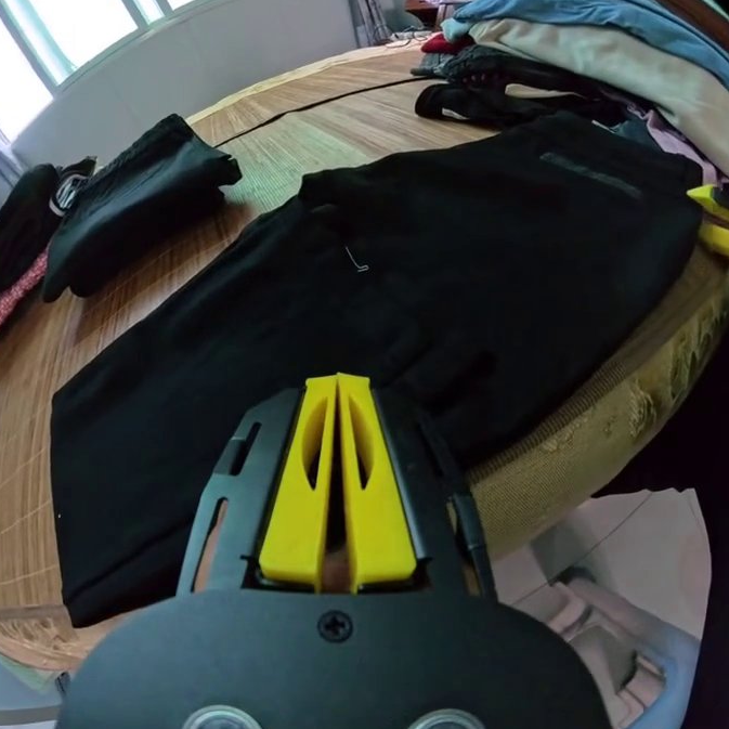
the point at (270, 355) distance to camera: 27 cm
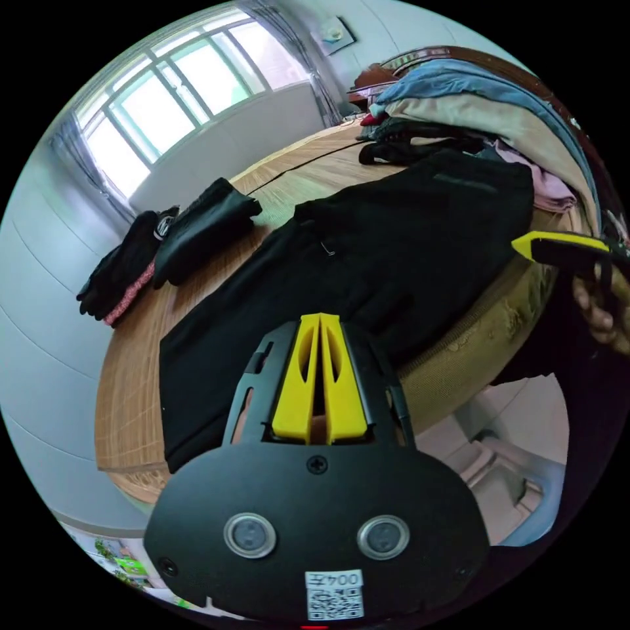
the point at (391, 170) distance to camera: 46 cm
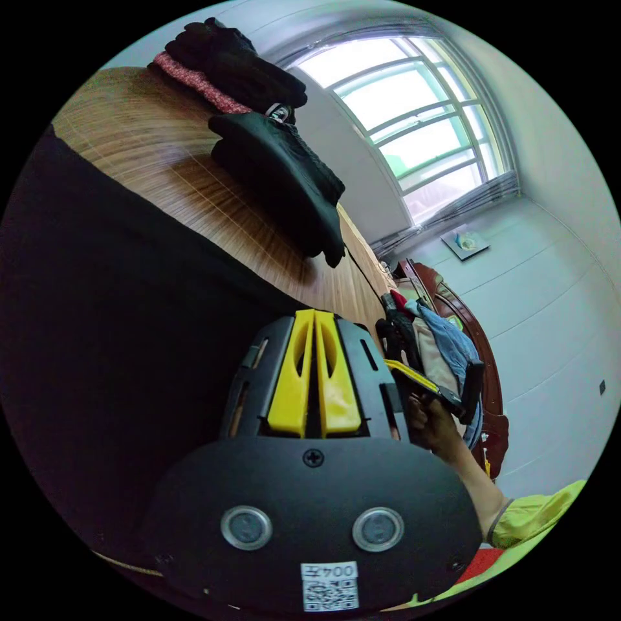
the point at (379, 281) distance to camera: 164 cm
